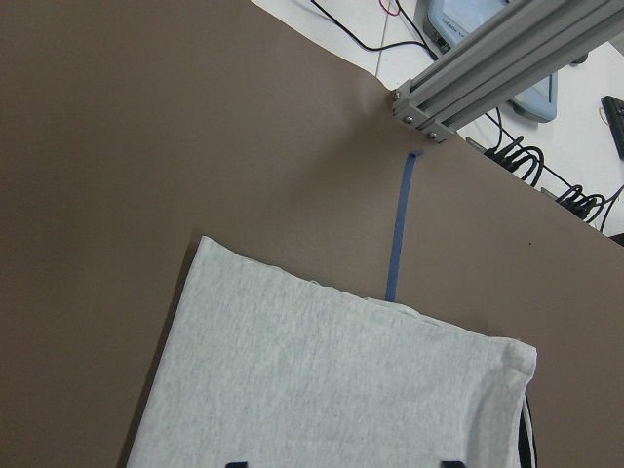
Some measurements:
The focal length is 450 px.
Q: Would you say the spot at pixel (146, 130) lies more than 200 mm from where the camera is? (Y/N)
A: Y
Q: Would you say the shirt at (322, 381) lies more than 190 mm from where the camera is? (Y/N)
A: Y
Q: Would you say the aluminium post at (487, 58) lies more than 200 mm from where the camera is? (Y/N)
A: Y
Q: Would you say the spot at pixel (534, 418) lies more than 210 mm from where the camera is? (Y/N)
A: Y
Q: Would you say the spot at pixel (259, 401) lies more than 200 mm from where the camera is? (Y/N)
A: Y
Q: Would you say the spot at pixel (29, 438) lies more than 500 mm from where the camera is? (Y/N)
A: N
